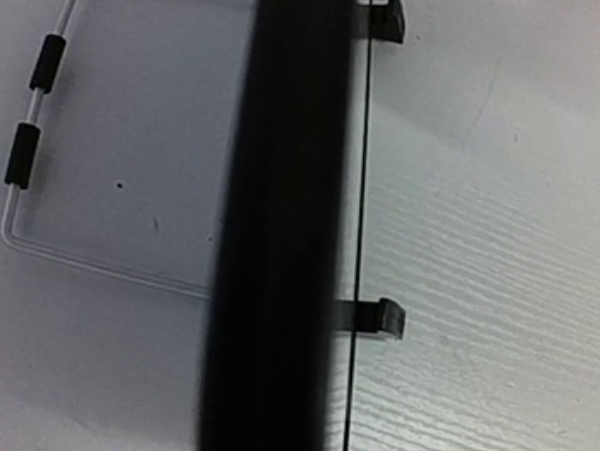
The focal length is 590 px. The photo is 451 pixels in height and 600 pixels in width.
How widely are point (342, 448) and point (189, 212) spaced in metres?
0.12

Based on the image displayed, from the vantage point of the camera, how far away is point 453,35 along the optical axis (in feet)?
1.05

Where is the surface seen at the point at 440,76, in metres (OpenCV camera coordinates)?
(0.077, -0.081, 0.307)

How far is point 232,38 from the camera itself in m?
0.28

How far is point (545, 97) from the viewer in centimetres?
32.3

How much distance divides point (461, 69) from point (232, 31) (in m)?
0.13

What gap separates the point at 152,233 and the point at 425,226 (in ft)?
0.42

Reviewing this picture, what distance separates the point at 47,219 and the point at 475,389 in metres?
0.21

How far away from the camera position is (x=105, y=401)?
22.0 centimetres

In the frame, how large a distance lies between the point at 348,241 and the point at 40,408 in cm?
15.2

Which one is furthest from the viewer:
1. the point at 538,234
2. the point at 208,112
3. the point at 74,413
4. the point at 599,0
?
the point at 599,0

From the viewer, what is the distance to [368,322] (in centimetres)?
23.2

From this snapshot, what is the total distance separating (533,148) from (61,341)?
26.0cm

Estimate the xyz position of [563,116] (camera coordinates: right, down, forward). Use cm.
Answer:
(15.8, -6.4, 32.2)

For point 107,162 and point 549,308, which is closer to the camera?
point 107,162

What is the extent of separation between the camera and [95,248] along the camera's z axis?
0.24 metres

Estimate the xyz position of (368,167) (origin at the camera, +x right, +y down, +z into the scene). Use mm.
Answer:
(33, -28, 278)

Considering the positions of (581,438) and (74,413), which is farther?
(581,438)

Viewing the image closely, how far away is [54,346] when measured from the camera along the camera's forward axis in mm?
221

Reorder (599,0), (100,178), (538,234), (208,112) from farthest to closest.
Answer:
(599,0) > (538,234) > (208,112) > (100,178)

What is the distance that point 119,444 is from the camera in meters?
0.22

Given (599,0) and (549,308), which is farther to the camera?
(599,0)

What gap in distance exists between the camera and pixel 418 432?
0.24m
